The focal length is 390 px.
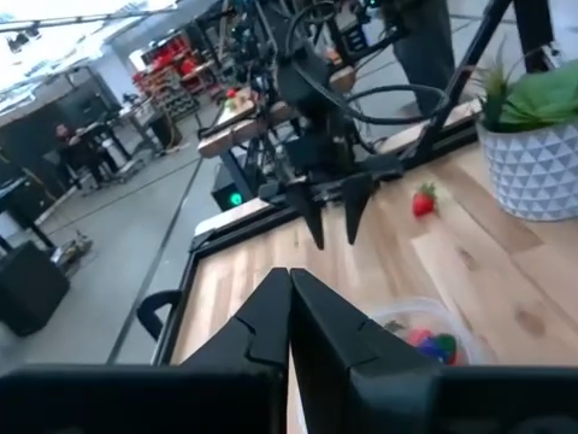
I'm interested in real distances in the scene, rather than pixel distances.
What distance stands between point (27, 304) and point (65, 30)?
3.78 m

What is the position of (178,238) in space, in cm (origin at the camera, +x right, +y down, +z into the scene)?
(-102.0, 19.5, 353.0)

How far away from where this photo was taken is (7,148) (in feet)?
14.84

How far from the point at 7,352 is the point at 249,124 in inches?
120.13

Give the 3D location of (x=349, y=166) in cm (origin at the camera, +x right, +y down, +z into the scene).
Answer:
(7.6, -6.3, 50.2)

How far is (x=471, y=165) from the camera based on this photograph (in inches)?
27.48

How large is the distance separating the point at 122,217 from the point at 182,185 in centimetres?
84.6

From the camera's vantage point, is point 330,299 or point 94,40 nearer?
point 330,299

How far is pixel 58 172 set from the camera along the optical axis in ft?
16.41

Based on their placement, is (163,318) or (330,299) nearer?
(330,299)

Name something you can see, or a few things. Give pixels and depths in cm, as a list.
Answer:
- potted leafy green plant [548, 121]: 46.6 cm

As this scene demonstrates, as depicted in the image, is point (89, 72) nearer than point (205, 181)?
No

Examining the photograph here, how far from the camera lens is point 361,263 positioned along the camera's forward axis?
2.013 feet

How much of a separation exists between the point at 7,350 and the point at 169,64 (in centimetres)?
399.1

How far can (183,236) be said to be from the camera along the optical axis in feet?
11.52

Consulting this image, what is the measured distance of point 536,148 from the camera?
0.47 m

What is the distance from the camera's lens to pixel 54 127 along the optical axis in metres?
5.04

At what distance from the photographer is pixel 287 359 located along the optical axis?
60 mm
